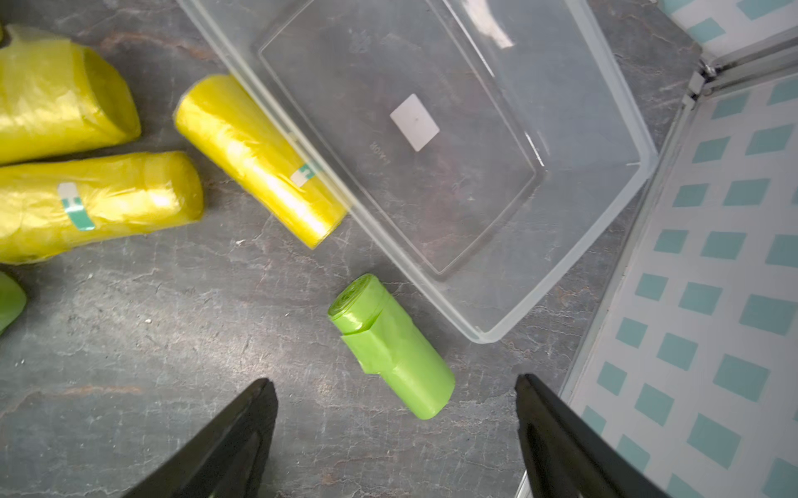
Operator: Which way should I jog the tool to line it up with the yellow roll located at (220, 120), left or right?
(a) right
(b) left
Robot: (b)
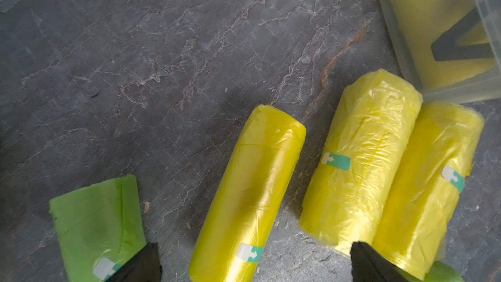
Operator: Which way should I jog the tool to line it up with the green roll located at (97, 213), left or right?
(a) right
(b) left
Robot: (b)
